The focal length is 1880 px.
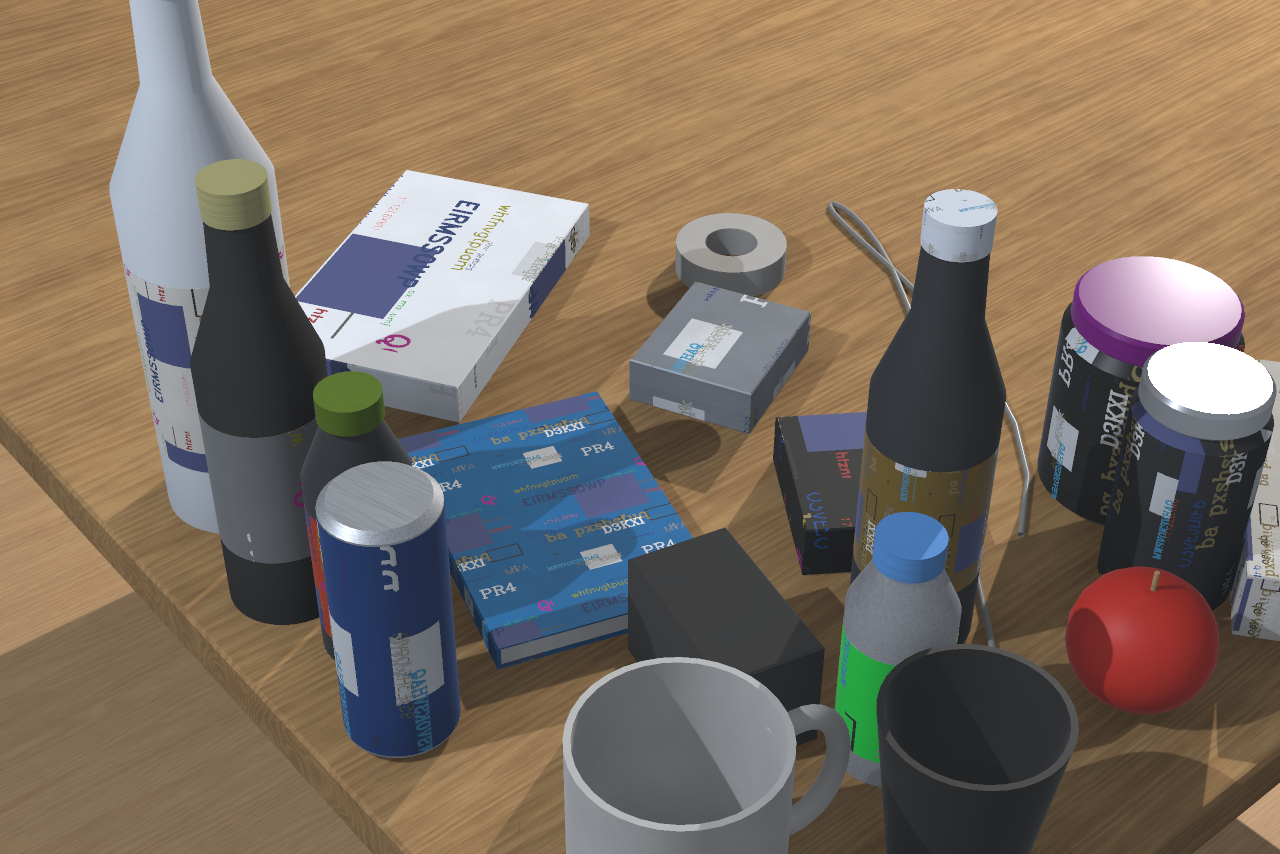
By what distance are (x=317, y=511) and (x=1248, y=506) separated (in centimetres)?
42.9

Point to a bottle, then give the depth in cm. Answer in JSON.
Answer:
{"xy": [891, 624], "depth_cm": 77.6}

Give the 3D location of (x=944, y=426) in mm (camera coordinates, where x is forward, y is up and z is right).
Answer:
(808, 0, 131)

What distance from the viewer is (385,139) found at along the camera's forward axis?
1.286 m

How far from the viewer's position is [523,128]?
1.299 m

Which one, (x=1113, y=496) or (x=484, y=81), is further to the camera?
(x=484, y=81)

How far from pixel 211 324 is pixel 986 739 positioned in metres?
0.377

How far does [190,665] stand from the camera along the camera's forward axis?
184.8cm

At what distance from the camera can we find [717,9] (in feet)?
4.751

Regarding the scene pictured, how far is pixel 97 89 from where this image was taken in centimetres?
134.1

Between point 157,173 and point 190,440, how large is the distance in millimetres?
147

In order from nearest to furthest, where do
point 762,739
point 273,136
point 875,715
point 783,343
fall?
point 762,739 < point 875,715 < point 783,343 < point 273,136

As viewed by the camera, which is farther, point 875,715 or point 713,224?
point 713,224

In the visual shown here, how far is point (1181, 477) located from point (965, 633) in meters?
0.126

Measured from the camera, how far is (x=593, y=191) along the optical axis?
1.233 metres

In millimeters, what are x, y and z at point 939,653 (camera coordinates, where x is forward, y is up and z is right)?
(769, -93, 122)

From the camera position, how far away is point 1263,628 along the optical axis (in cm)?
90.0

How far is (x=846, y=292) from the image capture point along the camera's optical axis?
44.88 inches
